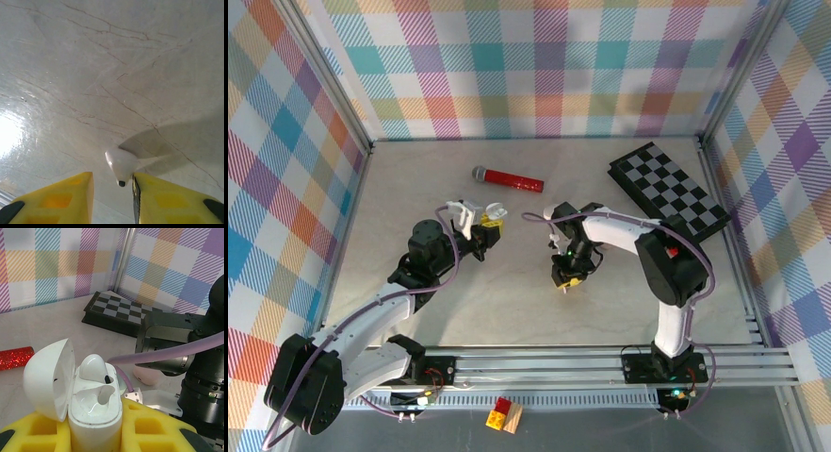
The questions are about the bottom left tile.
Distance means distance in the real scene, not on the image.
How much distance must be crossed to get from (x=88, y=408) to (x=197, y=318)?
204 millimetres

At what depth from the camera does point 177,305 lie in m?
0.770

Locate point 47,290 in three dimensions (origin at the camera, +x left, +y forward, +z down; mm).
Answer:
(226, 621, -172)

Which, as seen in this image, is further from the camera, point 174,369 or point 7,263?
point 7,263

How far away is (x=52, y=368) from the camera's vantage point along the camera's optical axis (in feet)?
0.198

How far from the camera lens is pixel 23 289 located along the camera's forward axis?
0.547 m

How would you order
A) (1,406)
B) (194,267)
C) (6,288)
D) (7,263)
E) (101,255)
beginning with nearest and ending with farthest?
(1,406), (7,263), (6,288), (194,267), (101,255)

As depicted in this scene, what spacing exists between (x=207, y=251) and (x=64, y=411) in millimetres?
754

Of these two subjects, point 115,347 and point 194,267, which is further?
point 194,267

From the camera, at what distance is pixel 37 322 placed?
1.693 feet

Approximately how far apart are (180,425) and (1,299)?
58.3cm

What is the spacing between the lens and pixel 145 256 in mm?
786

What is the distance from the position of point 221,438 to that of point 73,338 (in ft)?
1.247

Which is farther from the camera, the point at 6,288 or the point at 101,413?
the point at 6,288

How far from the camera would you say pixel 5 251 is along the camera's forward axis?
0.455m

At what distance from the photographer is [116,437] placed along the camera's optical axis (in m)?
0.063

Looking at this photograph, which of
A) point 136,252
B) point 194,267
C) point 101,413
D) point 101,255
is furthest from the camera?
point 136,252

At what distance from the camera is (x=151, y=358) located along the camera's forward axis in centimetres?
15.2

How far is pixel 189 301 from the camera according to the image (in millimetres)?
736

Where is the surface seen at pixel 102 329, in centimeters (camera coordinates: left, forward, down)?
(3.1, 57.3, -3.4)

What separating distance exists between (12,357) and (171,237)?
27.29 inches

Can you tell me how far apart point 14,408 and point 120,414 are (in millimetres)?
302

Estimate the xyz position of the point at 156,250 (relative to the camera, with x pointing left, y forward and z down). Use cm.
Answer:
(-17.8, 75.2, -35.9)
